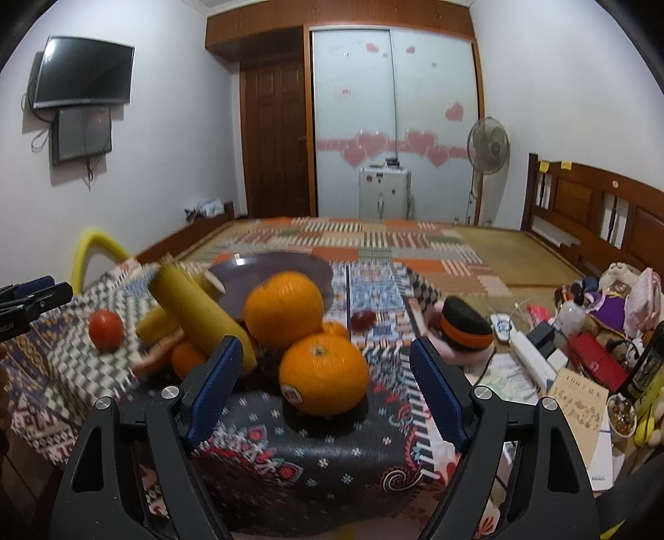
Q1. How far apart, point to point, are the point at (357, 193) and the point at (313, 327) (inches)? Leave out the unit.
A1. 83.1

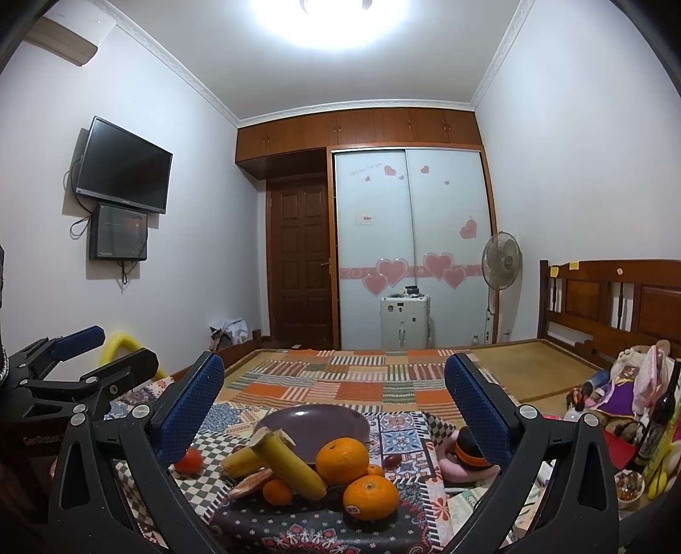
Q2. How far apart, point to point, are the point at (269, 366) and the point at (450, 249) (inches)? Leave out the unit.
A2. 70.7

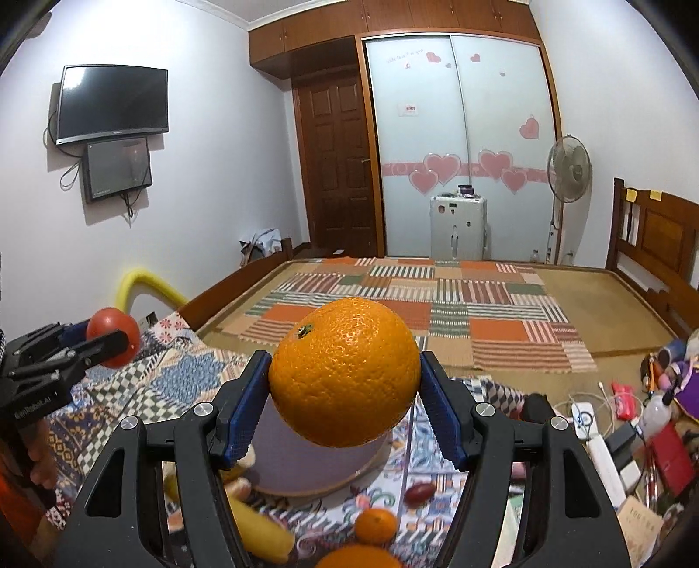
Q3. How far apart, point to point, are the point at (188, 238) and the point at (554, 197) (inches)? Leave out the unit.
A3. 96.6

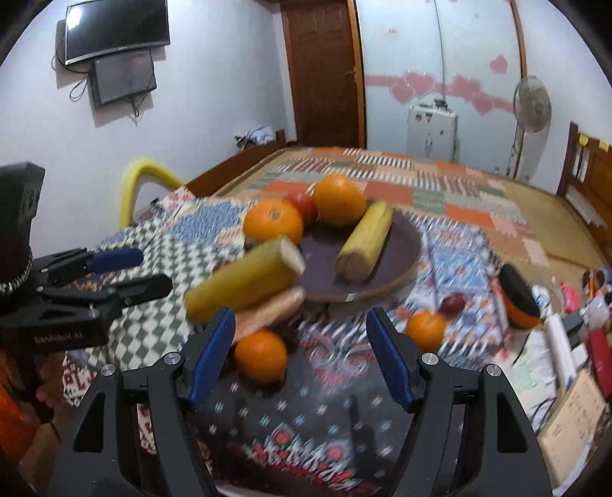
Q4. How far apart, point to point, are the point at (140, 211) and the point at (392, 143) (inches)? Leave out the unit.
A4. 79.9

